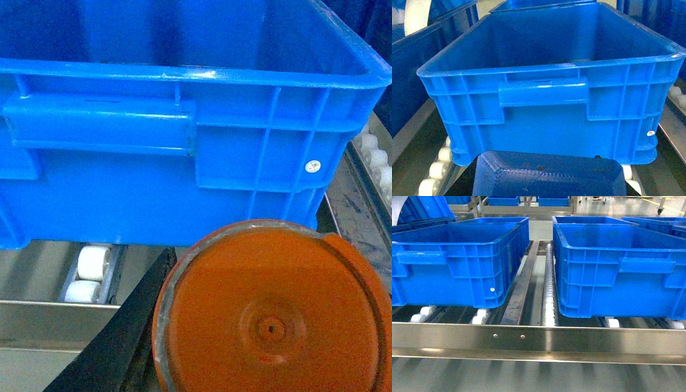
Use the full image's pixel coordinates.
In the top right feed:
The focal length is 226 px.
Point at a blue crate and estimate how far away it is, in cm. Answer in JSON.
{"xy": [550, 100], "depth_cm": 25.6}
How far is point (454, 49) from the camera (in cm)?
38.6
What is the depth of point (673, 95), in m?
0.491
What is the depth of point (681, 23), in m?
0.505
